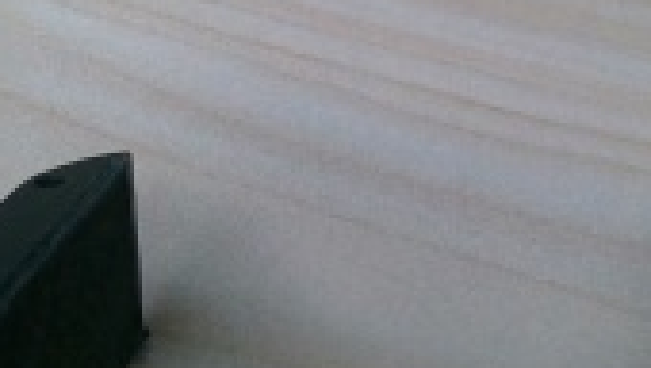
Pixel <135, 331> is how far from the camera, in mm? A rough figure will do. Answer in a sentence.
=> In this image, the depth of pixel <135, 331> is roughly 102 mm.
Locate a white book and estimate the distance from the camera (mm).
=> I don't see the white book anywhere in the frame.
